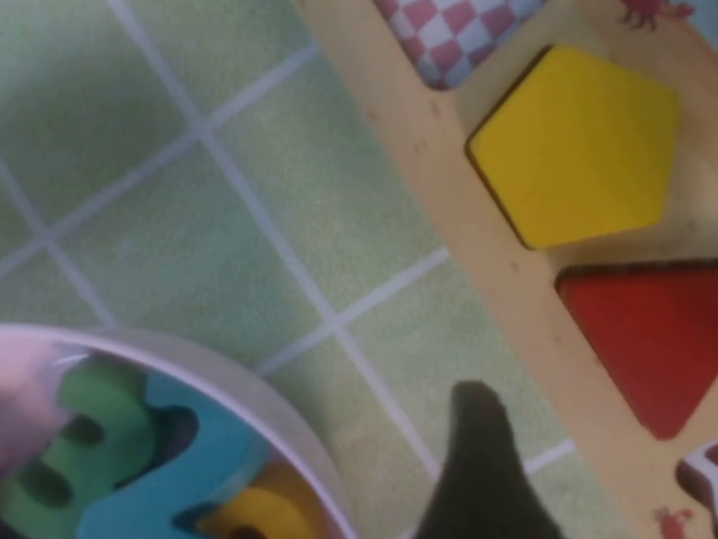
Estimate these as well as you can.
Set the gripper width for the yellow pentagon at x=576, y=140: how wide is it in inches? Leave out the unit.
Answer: 1.4
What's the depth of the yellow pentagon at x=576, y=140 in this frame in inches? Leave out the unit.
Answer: 5.7
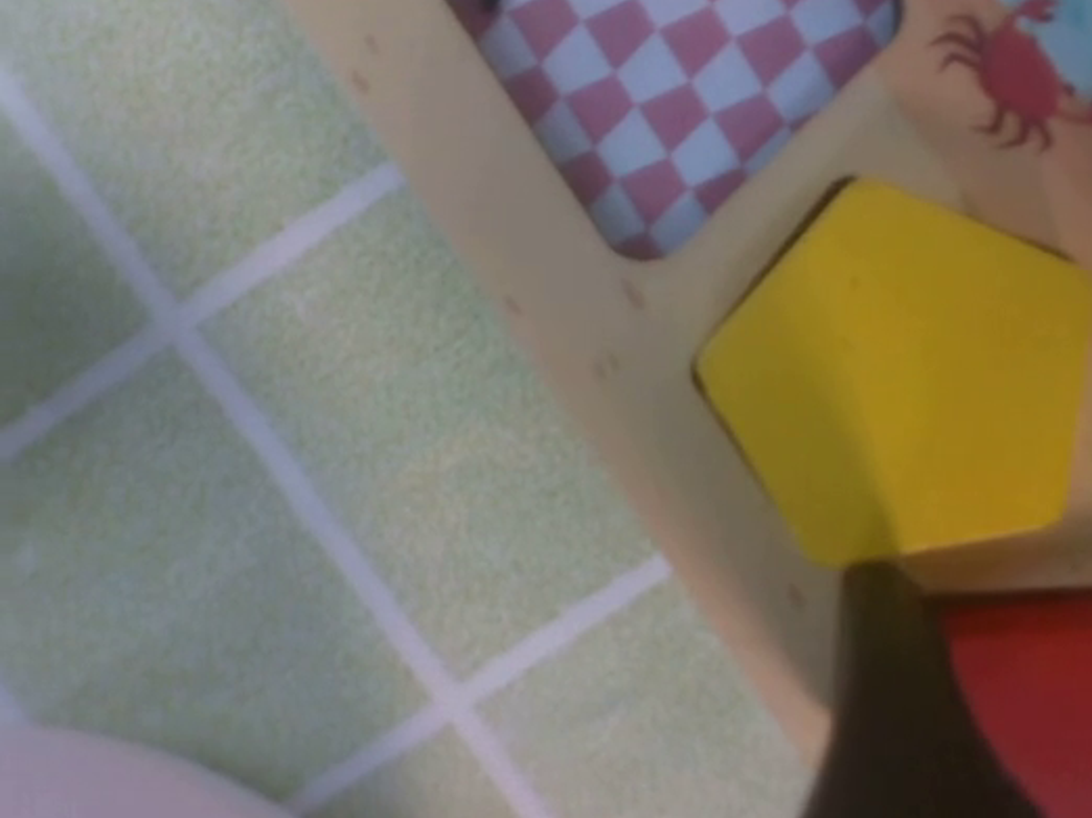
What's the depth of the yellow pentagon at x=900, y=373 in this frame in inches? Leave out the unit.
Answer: 4.8
